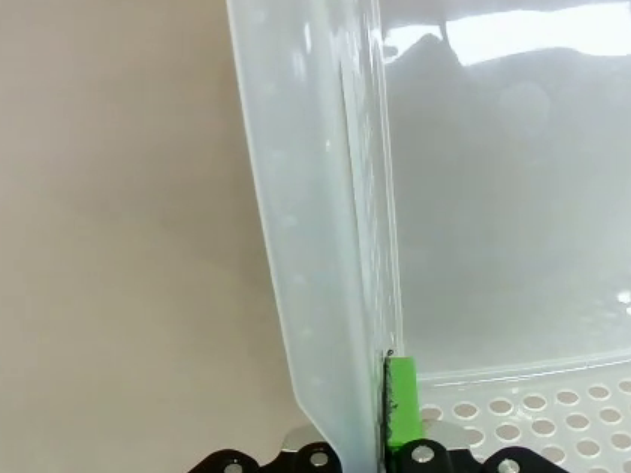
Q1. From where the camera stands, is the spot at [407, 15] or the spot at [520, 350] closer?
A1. the spot at [407, 15]

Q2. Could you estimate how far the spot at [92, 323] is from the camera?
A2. 18.3 centimetres

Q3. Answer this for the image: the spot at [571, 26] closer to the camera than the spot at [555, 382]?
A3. yes

